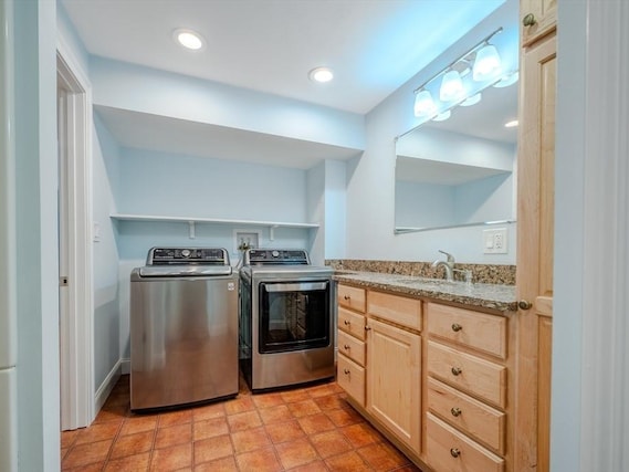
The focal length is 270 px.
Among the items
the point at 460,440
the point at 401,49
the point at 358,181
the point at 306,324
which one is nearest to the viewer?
the point at 460,440

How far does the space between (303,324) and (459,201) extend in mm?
1445

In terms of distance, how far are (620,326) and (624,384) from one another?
8cm

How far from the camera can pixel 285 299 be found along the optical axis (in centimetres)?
220

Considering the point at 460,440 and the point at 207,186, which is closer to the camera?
the point at 460,440

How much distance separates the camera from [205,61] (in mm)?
1812

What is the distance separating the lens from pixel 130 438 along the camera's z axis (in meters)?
1.52

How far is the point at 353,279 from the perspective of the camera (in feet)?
5.87

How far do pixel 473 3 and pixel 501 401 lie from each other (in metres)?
1.85

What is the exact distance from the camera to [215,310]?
191 centimetres

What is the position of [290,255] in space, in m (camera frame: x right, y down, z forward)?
(-0.25, 0.20, 2.80)

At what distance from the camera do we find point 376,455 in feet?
4.70

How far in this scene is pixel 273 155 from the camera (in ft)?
8.71

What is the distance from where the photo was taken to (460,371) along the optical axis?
3.58 feet

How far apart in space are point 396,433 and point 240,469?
31.1 inches

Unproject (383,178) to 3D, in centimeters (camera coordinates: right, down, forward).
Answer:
(58, -49, 234)

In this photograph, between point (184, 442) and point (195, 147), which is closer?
point (184, 442)

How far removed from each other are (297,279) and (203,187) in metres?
1.38

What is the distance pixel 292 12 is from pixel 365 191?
1.48 meters

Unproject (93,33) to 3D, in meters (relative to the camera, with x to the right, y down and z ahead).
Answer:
(-1.30, -1.18, 1.57)

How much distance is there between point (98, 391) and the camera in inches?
69.8

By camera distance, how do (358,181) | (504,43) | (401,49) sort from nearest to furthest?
(504,43)
(401,49)
(358,181)

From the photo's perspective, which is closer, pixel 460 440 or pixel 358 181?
pixel 460 440
